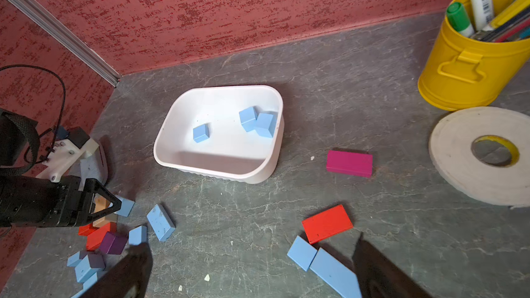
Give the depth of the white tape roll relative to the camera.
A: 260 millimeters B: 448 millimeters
A: 260 millimeters
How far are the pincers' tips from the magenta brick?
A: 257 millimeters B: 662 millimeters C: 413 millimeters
A: 257 millimeters
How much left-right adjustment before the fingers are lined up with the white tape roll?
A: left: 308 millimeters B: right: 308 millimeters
B: right: 308 millimeters
